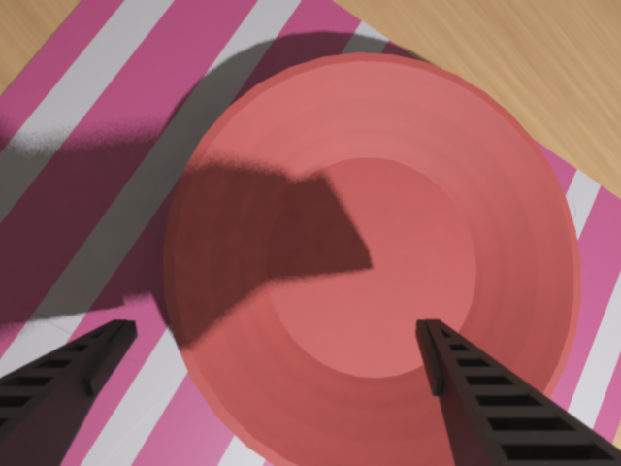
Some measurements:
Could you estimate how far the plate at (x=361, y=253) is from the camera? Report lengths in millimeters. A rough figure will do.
166
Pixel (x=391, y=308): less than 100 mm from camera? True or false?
False.
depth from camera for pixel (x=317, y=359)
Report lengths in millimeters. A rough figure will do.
158
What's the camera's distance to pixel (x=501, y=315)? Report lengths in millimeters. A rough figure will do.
167
